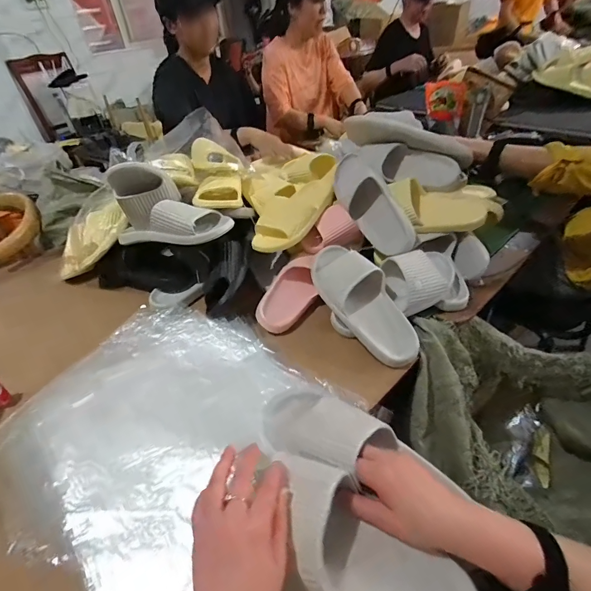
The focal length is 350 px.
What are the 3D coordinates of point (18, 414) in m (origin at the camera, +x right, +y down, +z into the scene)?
(-0.415, 0.178, 0.526)

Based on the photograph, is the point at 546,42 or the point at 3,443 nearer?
the point at 3,443

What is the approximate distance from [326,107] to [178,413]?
166.2 cm

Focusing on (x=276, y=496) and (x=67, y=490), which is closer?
(x=276, y=496)

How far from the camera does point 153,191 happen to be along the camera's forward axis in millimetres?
712

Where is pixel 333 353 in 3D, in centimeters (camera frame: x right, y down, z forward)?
(6.7, 10.2, 61.7)

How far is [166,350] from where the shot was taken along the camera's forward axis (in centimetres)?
60.9

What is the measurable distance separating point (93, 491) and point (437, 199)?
0.847 meters

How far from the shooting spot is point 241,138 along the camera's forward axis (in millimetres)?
1158

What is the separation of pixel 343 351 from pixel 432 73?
7.887 feet

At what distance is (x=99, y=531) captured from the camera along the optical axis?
40.7cm

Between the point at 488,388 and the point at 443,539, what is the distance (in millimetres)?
630

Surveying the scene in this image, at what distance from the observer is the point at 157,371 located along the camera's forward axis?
1.898 feet

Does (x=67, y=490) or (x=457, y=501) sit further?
(x=67, y=490)

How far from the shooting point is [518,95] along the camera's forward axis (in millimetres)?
1749

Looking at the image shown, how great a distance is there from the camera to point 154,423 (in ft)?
1.704

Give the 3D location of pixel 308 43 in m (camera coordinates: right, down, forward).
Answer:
(0.061, -1.155, 1.608)

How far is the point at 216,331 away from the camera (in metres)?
0.640

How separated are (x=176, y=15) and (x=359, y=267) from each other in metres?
1.164

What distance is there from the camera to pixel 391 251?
73.1 centimetres

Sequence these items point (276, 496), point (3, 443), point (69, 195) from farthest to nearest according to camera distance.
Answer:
point (69, 195), point (3, 443), point (276, 496)

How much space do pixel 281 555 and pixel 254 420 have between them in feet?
0.672

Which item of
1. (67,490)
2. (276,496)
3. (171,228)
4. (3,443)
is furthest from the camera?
(171,228)
